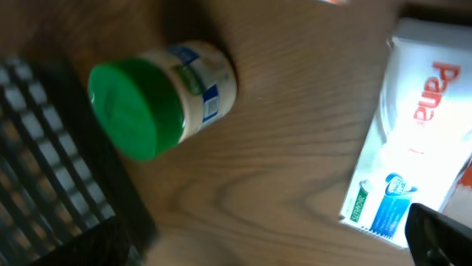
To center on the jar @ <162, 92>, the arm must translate left.
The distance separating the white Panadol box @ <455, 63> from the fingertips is 0.11 m.
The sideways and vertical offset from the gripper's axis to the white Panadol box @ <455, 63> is 0.08 m to the right and 0.05 m up.
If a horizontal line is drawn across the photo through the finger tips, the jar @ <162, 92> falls above it.
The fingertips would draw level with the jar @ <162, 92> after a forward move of 0.09 m.
